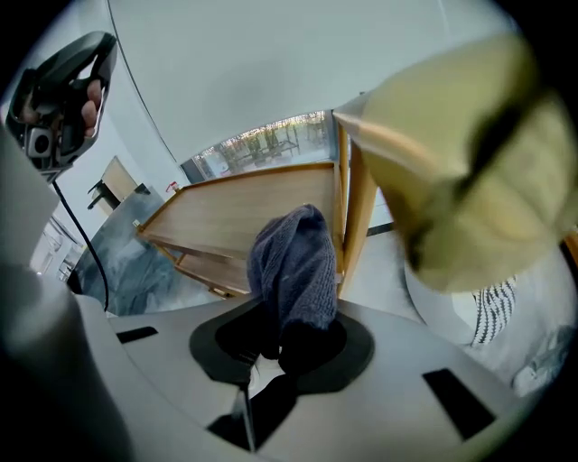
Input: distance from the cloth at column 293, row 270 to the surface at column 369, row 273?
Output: Approx. 80.8 centimetres.
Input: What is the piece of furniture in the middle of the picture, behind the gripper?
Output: It is a light wooden table or shelf unit with raised edges.
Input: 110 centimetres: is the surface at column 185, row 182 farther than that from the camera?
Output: Nope.
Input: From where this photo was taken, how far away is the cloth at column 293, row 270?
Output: Approx. 9.0 centimetres.
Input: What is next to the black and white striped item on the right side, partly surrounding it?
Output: A white, rounded container that looks like a basket or bin is around it.
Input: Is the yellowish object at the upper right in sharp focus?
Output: No, it is very blurry.
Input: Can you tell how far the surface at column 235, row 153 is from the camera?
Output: Approx. 91.9 centimetres.
